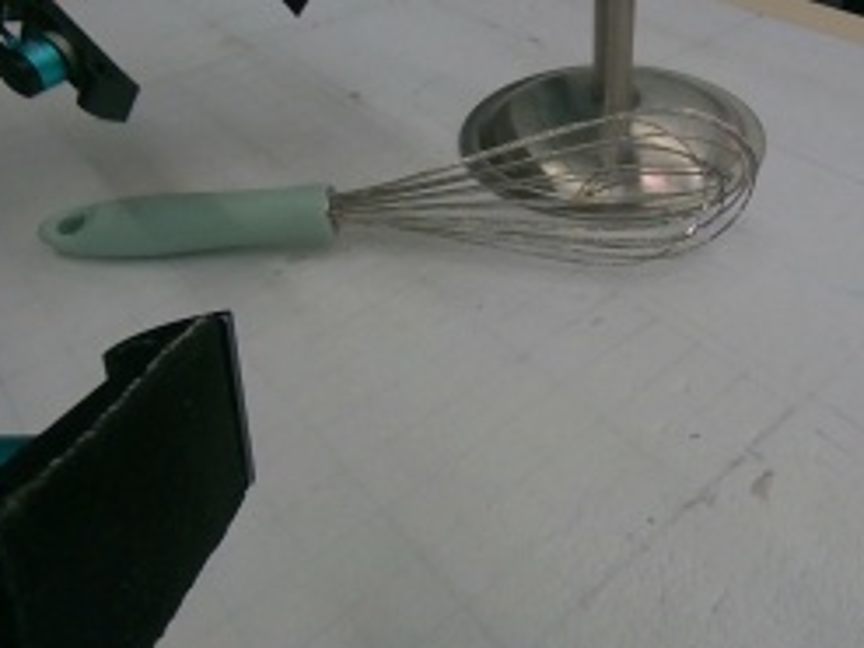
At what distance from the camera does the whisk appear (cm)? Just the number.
33.4
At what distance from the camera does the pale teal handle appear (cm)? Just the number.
30.5
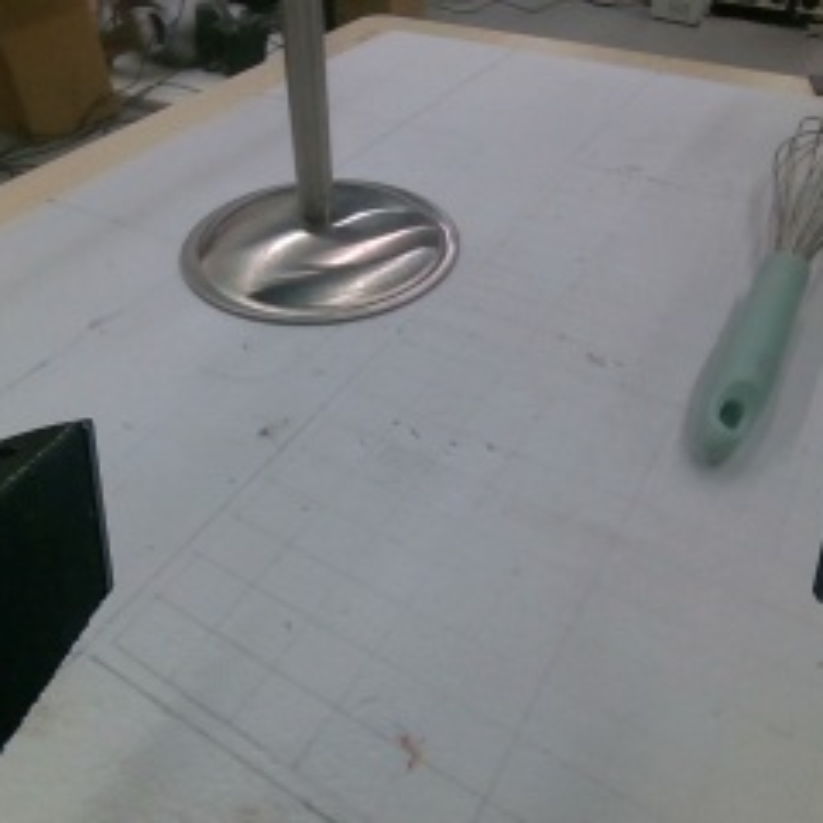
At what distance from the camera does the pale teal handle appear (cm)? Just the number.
28.7
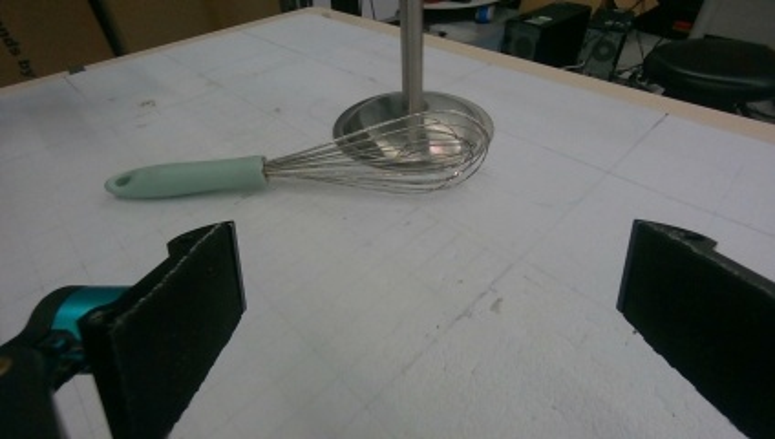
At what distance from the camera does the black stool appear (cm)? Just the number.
89.9
